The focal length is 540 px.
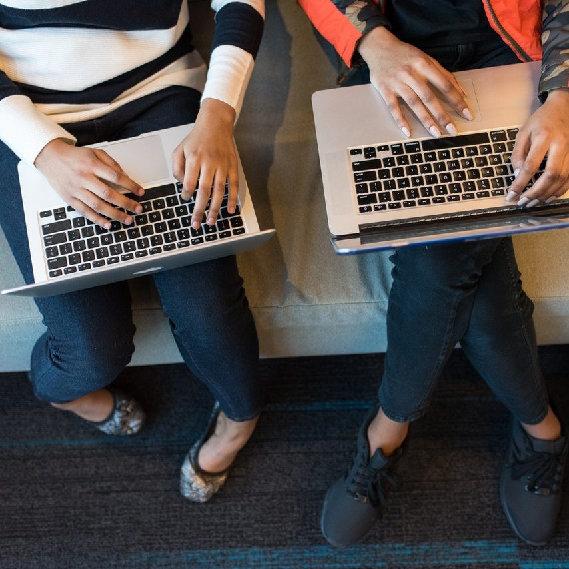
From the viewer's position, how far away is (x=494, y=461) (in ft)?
4.18

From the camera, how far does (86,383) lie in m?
1.03

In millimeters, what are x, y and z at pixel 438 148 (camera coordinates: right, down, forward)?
(256, -227, 902)

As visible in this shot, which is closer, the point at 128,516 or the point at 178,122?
the point at 178,122

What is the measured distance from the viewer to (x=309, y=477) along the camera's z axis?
129cm

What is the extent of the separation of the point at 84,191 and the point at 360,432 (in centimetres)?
76

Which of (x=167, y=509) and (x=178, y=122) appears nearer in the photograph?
(x=178, y=122)

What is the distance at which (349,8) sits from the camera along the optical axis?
3.24ft

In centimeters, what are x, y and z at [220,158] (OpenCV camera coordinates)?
(-11, -21, 89)

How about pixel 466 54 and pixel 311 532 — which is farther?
pixel 311 532

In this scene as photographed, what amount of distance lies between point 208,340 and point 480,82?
2.18 ft

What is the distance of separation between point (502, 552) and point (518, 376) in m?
0.44

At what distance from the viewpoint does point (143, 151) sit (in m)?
0.94

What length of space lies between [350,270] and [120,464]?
2.48ft

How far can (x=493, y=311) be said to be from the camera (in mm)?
968

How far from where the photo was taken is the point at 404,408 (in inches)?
42.3

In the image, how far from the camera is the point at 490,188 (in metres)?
0.88

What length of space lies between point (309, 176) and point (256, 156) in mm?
128

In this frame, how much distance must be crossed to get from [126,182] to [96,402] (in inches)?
24.6

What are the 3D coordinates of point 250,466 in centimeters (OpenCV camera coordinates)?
(-8, 44, 131)

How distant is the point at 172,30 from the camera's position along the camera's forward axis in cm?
101
